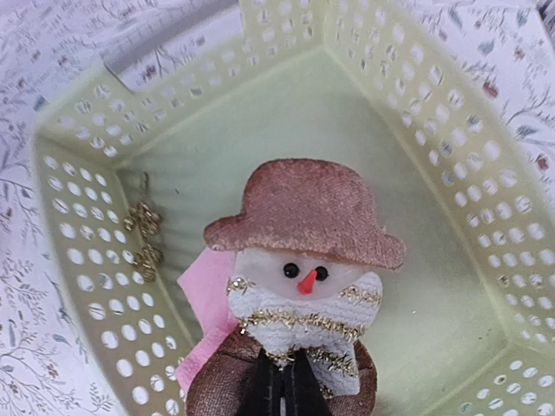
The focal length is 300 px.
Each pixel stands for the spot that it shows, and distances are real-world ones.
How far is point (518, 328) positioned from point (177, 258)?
0.783ft

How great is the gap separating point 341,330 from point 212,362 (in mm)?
42

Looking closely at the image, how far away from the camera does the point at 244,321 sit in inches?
3.25

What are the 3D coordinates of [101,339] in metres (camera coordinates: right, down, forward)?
(-0.081, 0.060, 0.109)

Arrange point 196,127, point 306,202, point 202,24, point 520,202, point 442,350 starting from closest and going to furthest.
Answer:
point 306,202 → point 520,202 → point 202,24 → point 442,350 → point 196,127

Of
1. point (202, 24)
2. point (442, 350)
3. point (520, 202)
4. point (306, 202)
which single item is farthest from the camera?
point (442, 350)

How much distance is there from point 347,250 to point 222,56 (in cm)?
14.4

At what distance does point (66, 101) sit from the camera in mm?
127

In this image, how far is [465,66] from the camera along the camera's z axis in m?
0.193

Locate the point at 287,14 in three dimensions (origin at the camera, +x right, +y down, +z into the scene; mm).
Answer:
(5, -121, 159)

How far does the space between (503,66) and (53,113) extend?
34.1cm

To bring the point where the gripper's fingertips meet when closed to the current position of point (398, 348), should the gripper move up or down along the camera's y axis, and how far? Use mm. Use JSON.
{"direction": "down", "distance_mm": 38}

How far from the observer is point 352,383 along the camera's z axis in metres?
0.080

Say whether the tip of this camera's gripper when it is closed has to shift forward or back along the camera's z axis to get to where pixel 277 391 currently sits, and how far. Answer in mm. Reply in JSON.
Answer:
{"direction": "back", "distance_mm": 26}

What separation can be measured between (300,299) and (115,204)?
0.159 meters

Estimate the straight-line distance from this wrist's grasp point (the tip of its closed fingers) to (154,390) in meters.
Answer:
0.078

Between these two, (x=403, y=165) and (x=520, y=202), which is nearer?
(x=520, y=202)

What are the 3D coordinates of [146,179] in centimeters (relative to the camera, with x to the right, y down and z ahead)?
(-9.5, -1.9, 19.7)

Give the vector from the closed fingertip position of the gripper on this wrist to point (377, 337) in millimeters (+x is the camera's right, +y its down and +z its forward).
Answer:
(60, 29, 72)

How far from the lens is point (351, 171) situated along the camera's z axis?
0.097 m

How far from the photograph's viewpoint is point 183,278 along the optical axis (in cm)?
13.0

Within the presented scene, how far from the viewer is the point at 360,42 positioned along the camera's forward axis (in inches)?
6.30

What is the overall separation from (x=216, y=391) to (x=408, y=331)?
5.26 inches

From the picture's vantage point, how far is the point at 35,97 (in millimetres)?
235

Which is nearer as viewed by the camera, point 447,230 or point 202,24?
point 202,24

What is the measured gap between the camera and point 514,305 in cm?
14.3
